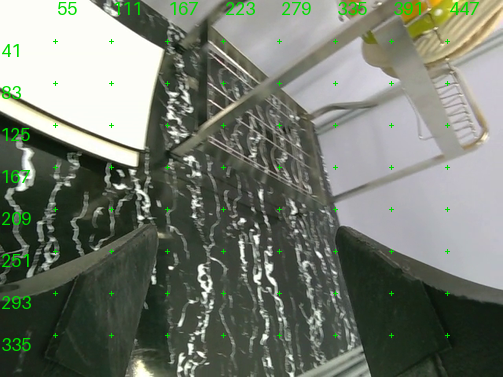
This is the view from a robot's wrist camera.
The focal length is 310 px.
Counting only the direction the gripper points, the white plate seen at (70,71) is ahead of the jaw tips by 27.8 cm.
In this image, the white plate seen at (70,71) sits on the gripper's left.
